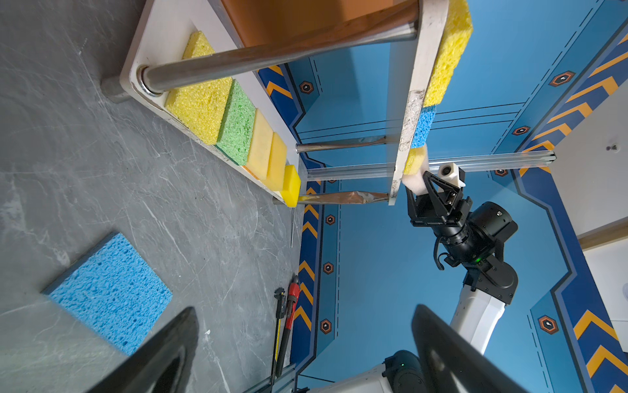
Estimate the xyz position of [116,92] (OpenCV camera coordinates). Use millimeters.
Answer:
(-218, -108, 254)

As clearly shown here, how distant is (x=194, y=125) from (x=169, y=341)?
26.7 centimetres

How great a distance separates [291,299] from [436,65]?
732mm

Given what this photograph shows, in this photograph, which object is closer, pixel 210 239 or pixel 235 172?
pixel 210 239

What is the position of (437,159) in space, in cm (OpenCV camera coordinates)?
(55.4, -13.0, 92.4)

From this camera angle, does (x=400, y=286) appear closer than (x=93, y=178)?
No

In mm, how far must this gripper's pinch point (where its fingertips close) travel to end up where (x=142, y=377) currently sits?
55

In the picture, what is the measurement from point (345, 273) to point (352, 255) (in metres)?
0.07

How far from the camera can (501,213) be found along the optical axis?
433 mm

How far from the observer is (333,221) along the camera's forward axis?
3.241 feet

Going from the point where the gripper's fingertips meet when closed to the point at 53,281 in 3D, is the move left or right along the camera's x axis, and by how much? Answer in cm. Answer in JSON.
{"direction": "left", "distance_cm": 24.3}

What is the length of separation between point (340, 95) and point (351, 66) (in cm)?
10.0

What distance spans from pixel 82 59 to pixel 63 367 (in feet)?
0.98

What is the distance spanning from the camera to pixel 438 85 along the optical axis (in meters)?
0.20

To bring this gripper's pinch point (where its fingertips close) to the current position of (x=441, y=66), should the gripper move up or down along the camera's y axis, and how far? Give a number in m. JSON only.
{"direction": "up", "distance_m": 0.146}

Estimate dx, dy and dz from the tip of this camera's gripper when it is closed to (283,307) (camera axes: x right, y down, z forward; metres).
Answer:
(-0.070, 0.290, 0.606)

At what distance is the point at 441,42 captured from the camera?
0.528 ft

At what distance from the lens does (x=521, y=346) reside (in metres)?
0.66

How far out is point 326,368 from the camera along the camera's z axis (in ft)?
2.54

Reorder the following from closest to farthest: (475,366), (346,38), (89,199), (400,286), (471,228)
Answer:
(475,366), (346,38), (89,199), (471,228), (400,286)

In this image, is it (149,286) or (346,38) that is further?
(149,286)

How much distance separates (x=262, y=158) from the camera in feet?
1.44

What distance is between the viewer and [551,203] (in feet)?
2.55

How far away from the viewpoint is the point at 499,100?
0.66m

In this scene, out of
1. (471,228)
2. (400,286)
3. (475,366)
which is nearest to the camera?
(475,366)

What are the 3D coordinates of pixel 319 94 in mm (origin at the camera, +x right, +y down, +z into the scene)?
(43, -294, 703)

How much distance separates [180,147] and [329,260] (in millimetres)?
723
